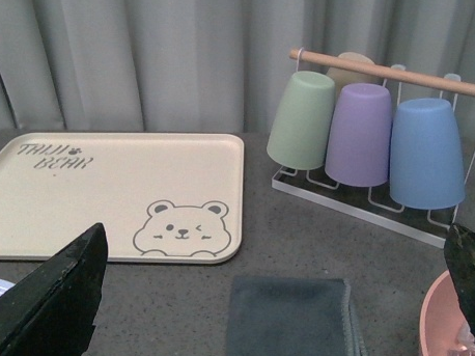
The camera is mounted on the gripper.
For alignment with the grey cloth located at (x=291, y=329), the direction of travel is right.
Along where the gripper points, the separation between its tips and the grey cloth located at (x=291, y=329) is 163 millimetres.
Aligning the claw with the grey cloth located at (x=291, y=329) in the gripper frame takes 43 millimetres to the right and 265 millimetres down.
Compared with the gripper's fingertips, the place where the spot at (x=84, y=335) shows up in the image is lower.
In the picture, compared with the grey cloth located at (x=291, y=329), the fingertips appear higher.
